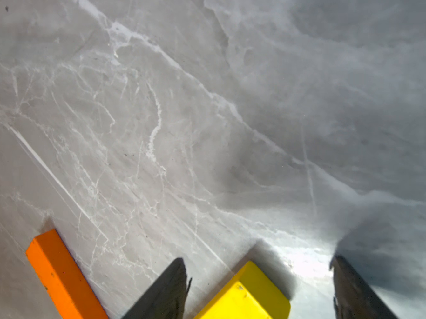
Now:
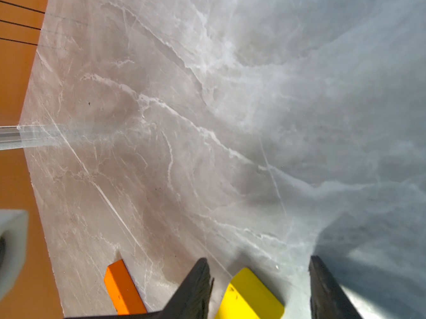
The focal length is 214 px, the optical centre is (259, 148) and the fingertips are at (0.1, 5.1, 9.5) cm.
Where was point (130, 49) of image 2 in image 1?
out of view
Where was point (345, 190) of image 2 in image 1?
[395, 203]
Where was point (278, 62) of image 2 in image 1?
[353, 43]
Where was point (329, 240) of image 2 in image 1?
[361, 247]
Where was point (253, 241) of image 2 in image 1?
[264, 236]
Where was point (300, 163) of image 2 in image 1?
[349, 167]
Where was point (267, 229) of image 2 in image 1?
[287, 225]
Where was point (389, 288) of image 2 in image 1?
[413, 295]
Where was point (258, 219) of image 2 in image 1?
[277, 214]
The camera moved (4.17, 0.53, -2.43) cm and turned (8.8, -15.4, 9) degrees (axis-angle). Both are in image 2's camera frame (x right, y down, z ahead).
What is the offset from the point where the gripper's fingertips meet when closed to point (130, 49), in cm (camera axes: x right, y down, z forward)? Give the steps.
Match in image 1: out of view, so can't triangulate
Depth by eye ≈ 17.1 cm
Right of the camera ≈ -10.4 cm
Down from the camera ≈ -7.4 cm
Offset = (right, down, depth) - fingertips = (-10.4, -7.4, 17.1) - (0.1, 5.1, 9.5) = (-10.5, -12.5, 7.6) cm
Between the fingers? no
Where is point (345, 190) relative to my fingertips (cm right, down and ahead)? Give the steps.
Match in image 1: (395, 203)
Lens distortion: small
Corrected for the turn = (395, 203) rotated by (-8.8, 15.4, -9) degrees = (520, 225)
Disparity in x = 520 - 345 = 175 px
Pixels from centre = 520 - 259 = 261 px
Depth = (focal length · move right - pixels from centre · move ahead) / disparity = (214 · 4.17 - 261 · (-2.43)) / 175 = (892.38 - (-634.23)) / 175 = 1526.61 / 175 = 8.7 cm
Right of the camera = (x - centre x) · depth / focal length = (345 - 259) · 8.7 / 214 = 3.5 cm
Down from the camera = (y - centre y) · depth / focal length = (190 - 148) · 8.7 / 214 = 1.7 cm
Offset = (right, down, depth) - fingertips = (3.5, 1.7, 8.7) - (0.1, 5.1, 9.5) = (3.4, -3.4, -0.8) cm
Between the fingers? no
